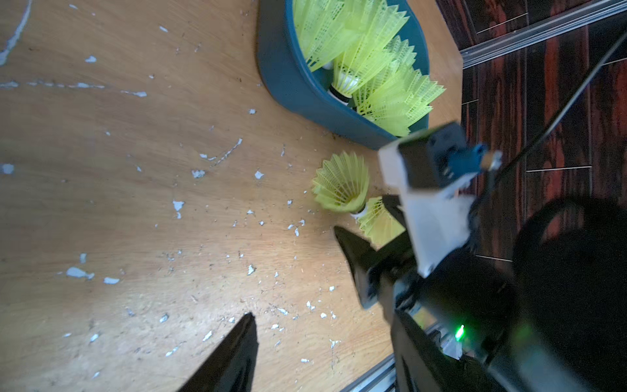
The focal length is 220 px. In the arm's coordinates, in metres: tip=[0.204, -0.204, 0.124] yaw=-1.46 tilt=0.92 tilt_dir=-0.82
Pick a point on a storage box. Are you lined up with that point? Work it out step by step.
Storage box: at (292, 85)
Going straight down, the gripper lands at: (214, 268)
Error right in the picture ≈ 0.040 m
Error up in the picture ≈ 0.135 m
Picture right, in the arm's axes = (cos(yaw), sin(yaw)) = (cos(-1.46), sin(-1.46)) = (0.111, -0.994)
Picture up, in the arm's axes = (-sin(yaw), cos(yaw)) = (0.994, 0.111)
Move = error right × picture right + error up × picture up = 0.040 × (0.111, -0.994) + 0.135 × (0.994, 0.111) = (0.139, -0.025) m
Goal = tip + move = (0.204, -0.204) + (0.139, -0.025) = (0.343, -0.229) m
Distance to move = √(0.139² + (-0.025)²) = 0.141 m
Lined up (within 0.02 m)? 0.141 ≥ 0.02, so no
